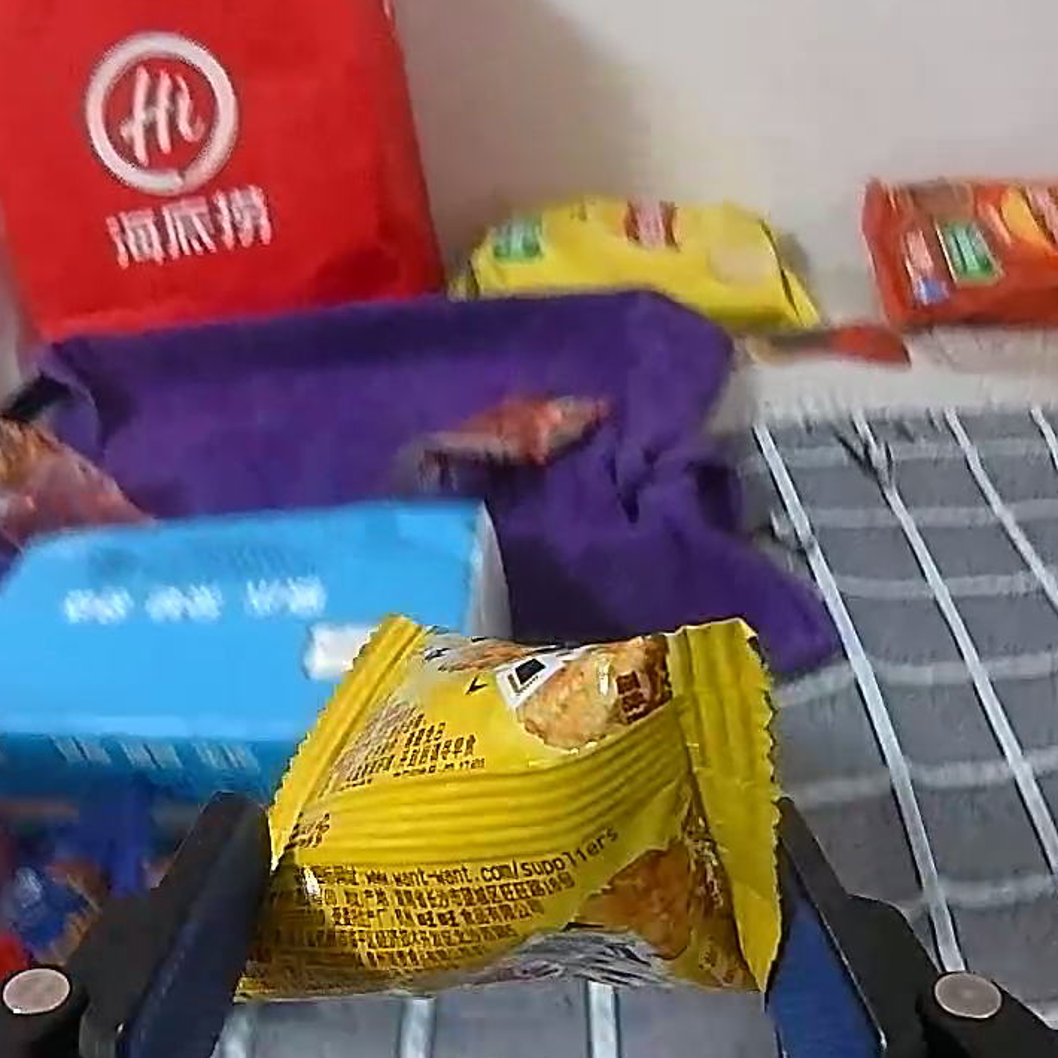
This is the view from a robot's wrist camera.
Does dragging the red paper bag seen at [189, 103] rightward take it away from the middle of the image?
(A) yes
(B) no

B

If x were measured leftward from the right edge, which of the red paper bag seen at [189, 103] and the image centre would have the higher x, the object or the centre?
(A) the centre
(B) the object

B

